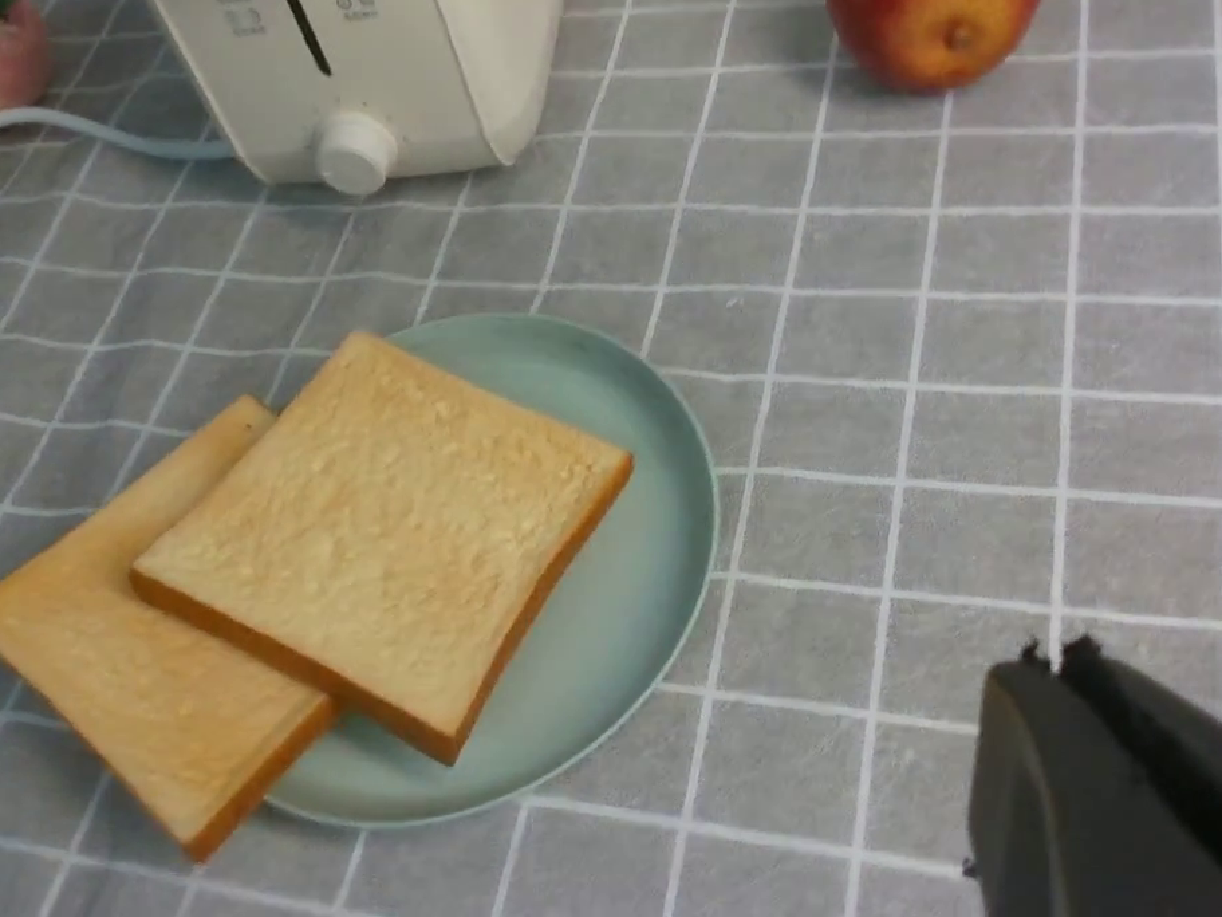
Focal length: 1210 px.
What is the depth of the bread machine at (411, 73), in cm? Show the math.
Actual span ~ 13.8 cm
Opposite edges: (189, 73), (550, 73)
Apparent span = 550 - 189 = 361 px
Depth = focal length * actual span / apparent span = 1210 * 13.8 / 361 = 46.3 cm
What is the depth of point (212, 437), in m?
0.42
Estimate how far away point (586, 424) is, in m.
0.42
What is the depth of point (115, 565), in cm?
38.8
